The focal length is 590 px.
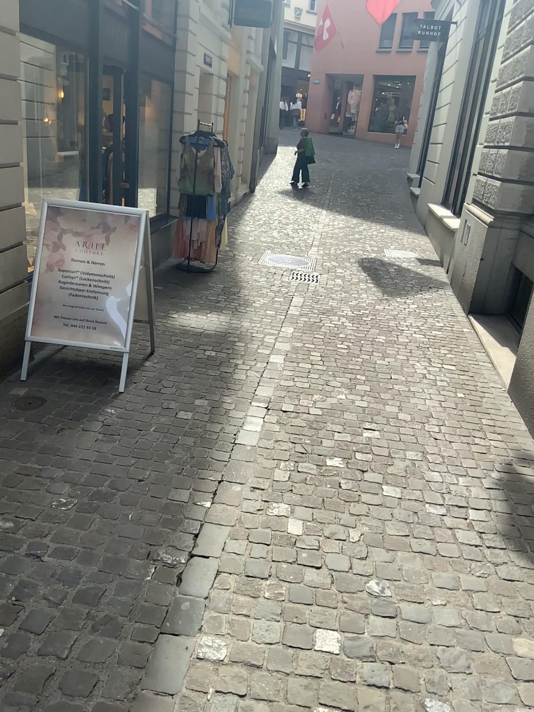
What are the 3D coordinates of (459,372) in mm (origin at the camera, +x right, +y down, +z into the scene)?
(1545, 196, 4734)

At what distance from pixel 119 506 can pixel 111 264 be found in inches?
68.8

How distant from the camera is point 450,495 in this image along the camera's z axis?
9.57 ft

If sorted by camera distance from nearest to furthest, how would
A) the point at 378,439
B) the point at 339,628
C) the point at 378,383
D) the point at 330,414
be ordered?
the point at 339,628
the point at 378,439
the point at 330,414
the point at 378,383

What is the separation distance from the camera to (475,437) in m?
3.62

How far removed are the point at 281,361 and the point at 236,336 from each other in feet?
1.93

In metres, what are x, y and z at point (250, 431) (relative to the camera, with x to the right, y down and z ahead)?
(-0.09, 0.47, 3.38)

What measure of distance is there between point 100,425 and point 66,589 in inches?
49.7

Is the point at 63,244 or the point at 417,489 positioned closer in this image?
the point at 417,489

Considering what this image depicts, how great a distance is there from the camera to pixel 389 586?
2.24 m

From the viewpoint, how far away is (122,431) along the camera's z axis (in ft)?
10.5

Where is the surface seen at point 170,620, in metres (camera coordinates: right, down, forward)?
(-0.32, 0.91, 1.98)

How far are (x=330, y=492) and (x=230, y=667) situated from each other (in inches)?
45.1

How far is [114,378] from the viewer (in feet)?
12.6

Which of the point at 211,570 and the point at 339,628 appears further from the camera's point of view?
the point at 211,570

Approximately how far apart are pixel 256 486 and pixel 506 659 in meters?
1.27

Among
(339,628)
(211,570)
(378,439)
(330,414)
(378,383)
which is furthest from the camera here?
(378,383)

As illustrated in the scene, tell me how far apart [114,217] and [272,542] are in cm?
235

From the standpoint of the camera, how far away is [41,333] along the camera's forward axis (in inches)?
146

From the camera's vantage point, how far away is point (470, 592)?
2264 millimetres

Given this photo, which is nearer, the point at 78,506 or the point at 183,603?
the point at 183,603

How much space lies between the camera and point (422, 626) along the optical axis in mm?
2066

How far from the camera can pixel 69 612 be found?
1.97 m
